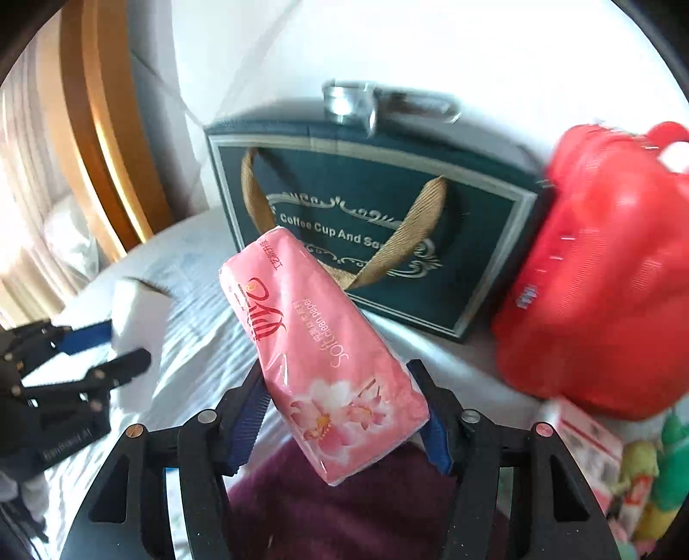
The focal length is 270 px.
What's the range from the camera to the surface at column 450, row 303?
Approximately 20.7 cm.

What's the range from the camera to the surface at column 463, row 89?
Approximately 16.5 cm.

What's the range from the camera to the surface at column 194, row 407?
Approximately 19.7 cm.

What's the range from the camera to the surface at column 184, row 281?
Approximately 29.6 cm.

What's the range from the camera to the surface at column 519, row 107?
Approximately 15.0 cm.

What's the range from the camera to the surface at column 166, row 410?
Approximately 19.2 cm.

